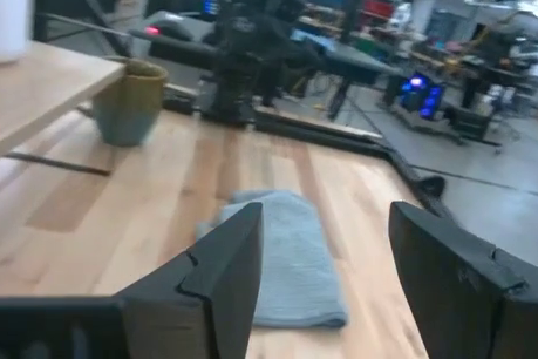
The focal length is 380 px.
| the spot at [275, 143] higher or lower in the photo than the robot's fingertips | higher |
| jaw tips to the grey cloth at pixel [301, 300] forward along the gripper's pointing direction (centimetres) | 19.0 |
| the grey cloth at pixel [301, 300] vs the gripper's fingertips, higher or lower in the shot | lower |
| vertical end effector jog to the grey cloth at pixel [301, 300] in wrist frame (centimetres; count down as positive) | 20.5 |
